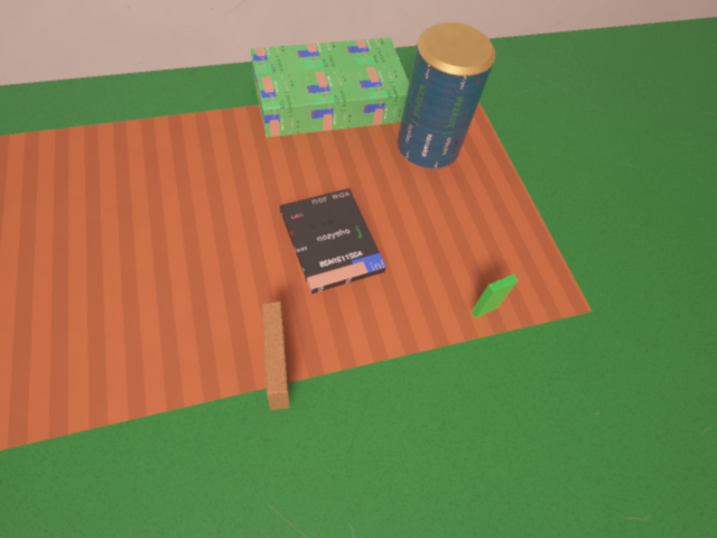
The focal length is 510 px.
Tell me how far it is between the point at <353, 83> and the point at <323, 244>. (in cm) 18.0
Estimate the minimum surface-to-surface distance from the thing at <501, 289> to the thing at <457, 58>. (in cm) 14.9
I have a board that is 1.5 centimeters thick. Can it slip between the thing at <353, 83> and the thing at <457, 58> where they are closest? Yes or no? no
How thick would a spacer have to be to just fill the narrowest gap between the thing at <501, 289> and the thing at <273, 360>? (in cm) 15.9
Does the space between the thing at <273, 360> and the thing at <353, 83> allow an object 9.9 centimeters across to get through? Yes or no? yes
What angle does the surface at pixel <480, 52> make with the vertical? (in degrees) 90
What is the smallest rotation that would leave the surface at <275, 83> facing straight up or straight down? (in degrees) 0
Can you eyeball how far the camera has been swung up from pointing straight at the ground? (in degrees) 31
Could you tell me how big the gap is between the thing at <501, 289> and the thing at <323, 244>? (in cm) 8.1
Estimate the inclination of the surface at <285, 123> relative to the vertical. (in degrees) 0
